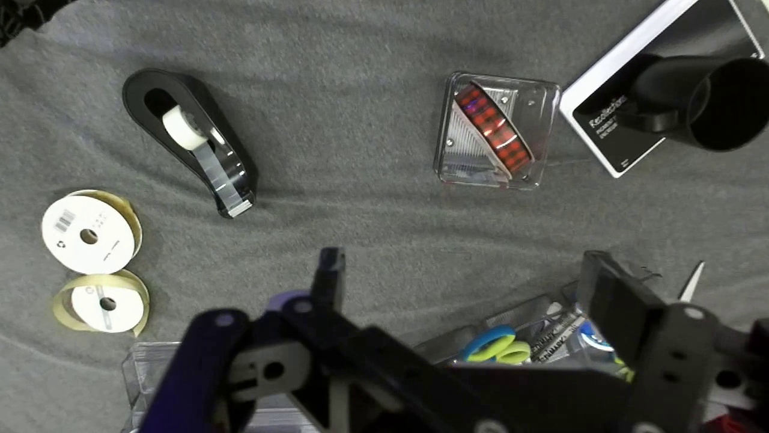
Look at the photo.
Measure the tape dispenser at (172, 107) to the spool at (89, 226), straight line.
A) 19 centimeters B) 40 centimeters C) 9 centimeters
A
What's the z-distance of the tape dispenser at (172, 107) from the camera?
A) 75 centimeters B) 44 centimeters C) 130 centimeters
B
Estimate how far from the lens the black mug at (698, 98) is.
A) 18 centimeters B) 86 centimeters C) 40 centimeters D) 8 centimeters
C
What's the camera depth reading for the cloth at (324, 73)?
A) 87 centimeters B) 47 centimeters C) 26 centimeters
B
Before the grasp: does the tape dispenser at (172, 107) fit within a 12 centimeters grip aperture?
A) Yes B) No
A
